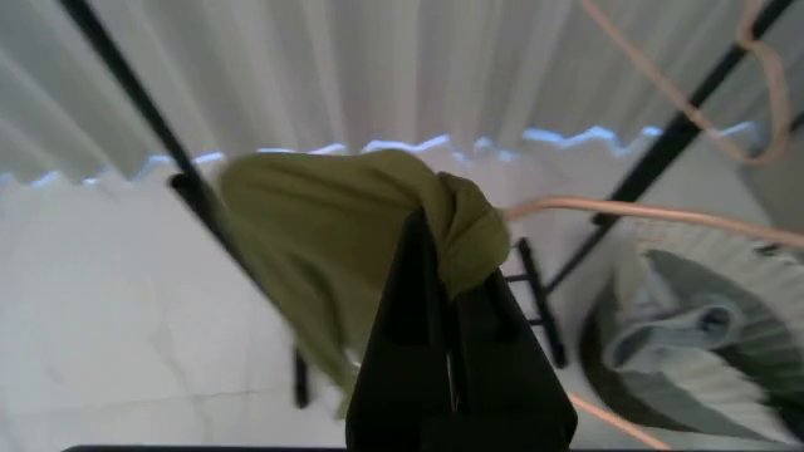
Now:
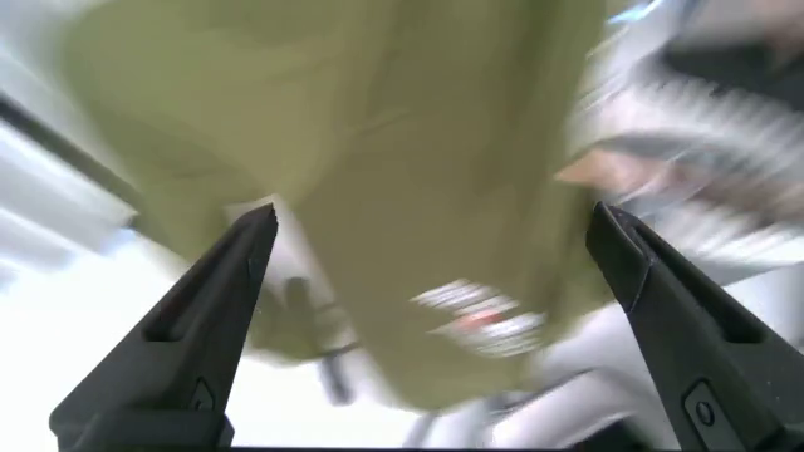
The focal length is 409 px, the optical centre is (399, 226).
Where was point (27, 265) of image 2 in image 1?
[48, 157]
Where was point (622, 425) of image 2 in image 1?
out of view
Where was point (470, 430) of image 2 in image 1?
out of view
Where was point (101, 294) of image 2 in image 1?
[106, 209]
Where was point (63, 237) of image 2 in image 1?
[92, 144]
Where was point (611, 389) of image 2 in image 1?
out of view
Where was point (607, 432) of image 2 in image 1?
out of view
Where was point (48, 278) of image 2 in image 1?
[63, 175]
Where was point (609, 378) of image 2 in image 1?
out of view
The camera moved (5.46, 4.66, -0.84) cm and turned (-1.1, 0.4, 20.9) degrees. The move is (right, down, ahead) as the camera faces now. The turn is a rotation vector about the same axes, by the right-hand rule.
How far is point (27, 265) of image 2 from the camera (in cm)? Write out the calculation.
Same point in image 1: (48, 157)
Lens distortion: small
Corrected for the turn = (48, 157) rotated by (1.1, -0.4, -20.9) degrees = (40, 280)
Parallax in y = 280 - 265 = 15 px
Pixels from centre = 280 - 226 = 54 px
Depth = (focal length * move down - pixels from centre * move ahead) / parallax = (409 * 4.66 - 54 * (-0.84)) / 15 = (1905.94 - (-45.36)) / 15 = 1951.3 / 15 = 130.1 cm
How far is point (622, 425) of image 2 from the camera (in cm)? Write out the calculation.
Same point in image 1: out of view, so can't triangulate
Estimated depth ~ 77.5 cm
